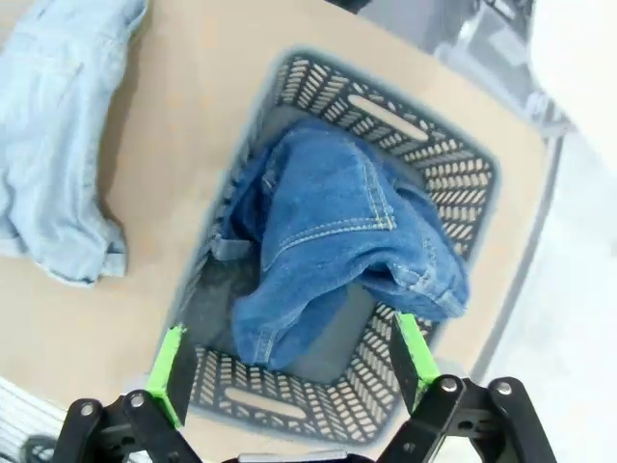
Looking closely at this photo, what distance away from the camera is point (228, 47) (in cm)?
33.9

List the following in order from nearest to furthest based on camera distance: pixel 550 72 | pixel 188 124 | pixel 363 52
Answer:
pixel 188 124 < pixel 363 52 < pixel 550 72

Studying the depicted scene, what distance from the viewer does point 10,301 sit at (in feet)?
1.027

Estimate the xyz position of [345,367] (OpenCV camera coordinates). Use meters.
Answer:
(0.045, 0.153, 0.408)

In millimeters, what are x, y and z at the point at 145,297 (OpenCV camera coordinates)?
(-180, 62, 353)

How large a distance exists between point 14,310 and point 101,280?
14.2 cm

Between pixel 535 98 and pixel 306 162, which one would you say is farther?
pixel 535 98

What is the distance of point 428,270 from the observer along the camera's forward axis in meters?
0.218

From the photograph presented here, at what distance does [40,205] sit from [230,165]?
0.643ft

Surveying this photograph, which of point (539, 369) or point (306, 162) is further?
point (539, 369)

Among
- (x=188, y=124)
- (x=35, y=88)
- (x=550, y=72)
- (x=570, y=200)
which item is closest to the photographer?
(x=35, y=88)

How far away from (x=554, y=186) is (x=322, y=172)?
1790 mm

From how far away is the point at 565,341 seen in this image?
1.152 meters

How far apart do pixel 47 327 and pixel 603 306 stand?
1668 mm

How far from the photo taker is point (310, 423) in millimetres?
304

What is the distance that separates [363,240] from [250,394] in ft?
0.657

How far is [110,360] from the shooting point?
1.151ft

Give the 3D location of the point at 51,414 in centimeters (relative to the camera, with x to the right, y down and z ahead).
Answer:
(-34.4, 23.1, 33.4)

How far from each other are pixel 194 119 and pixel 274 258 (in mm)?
197

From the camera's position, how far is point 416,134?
0.308 m

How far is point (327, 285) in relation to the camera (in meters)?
0.221

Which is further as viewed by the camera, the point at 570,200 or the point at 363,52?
the point at 570,200

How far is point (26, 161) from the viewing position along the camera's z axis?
9.42 inches
